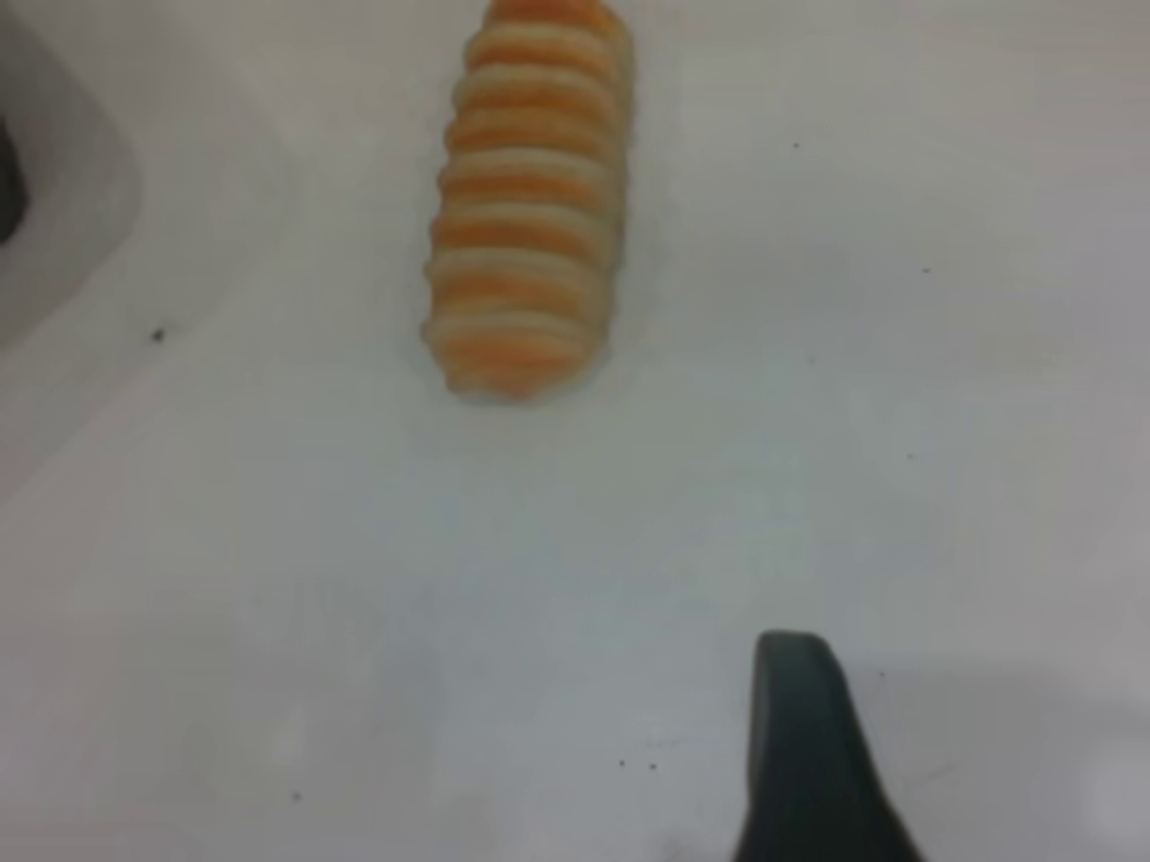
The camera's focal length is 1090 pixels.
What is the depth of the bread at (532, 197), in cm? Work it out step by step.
Physical span ≈ 6.4 cm
Opposite edges: (438, 187), (624, 207)
Span in the image = √((624 − 438)² + (207 − 187)²) = 187 px
Depth = focal length × physical span ÷ span in the image = 1090 × 6.4 ÷ 187 = 37.3 cm
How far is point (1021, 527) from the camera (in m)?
0.357
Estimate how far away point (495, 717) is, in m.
0.358
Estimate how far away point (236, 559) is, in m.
0.381
